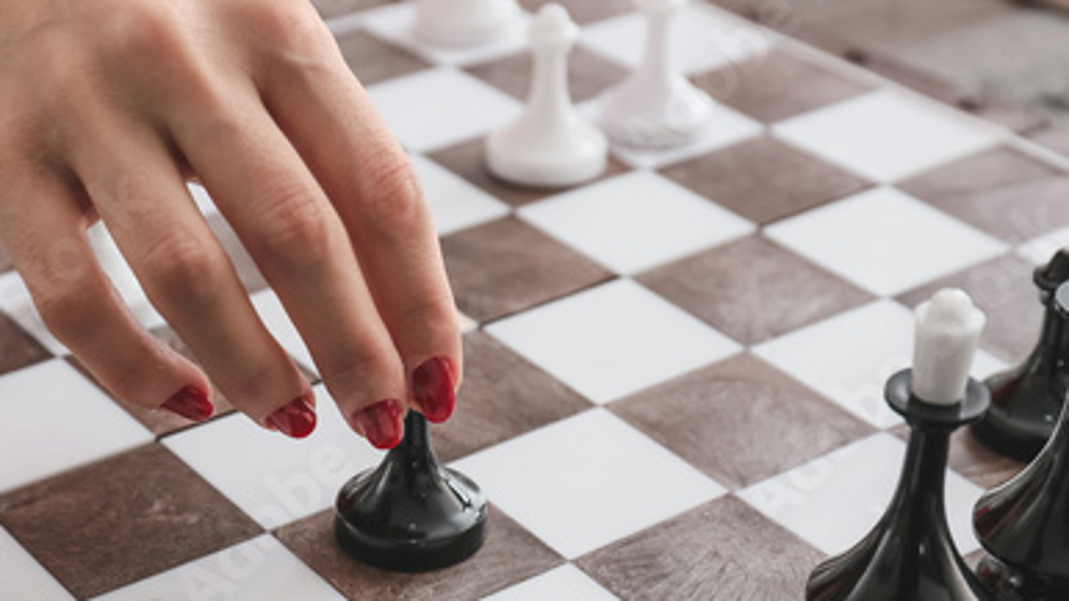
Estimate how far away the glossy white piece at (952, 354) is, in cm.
50.9
